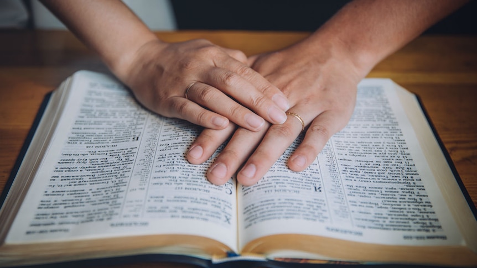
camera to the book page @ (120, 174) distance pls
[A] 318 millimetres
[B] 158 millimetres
[A]

